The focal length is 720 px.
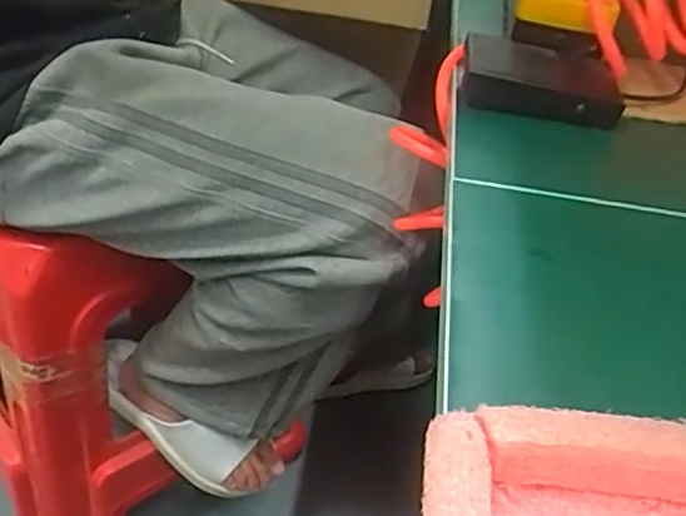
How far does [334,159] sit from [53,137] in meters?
0.24

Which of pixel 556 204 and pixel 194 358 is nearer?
pixel 556 204

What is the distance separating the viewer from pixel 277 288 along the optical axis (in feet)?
2.08

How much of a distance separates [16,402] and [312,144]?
18.17 inches

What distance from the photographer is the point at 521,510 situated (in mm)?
226

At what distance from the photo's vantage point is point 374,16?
854mm

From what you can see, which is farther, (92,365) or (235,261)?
(92,365)

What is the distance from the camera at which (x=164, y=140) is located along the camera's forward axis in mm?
588

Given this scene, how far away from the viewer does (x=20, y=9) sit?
1.973 ft

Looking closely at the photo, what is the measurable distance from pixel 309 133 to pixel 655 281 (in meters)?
0.28

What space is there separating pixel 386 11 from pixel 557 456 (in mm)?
704

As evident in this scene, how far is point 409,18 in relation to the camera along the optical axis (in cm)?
85.1

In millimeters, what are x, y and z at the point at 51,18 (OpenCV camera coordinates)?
(-249, -205, 617)

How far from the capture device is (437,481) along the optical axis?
21.3cm

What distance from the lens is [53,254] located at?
2.308ft

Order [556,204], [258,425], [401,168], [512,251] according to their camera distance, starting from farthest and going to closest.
[258,425]
[401,168]
[512,251]
[556,204]

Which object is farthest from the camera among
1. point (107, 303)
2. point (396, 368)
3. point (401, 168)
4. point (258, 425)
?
point (396, 368)

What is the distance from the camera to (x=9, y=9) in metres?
0.60

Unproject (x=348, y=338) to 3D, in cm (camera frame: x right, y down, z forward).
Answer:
(0.6, 8.0, 71.5)

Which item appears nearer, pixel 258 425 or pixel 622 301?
pixel 622 301

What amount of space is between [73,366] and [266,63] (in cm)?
42.7

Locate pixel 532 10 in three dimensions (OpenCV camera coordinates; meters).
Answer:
(0.132, -0.172, 0.501)
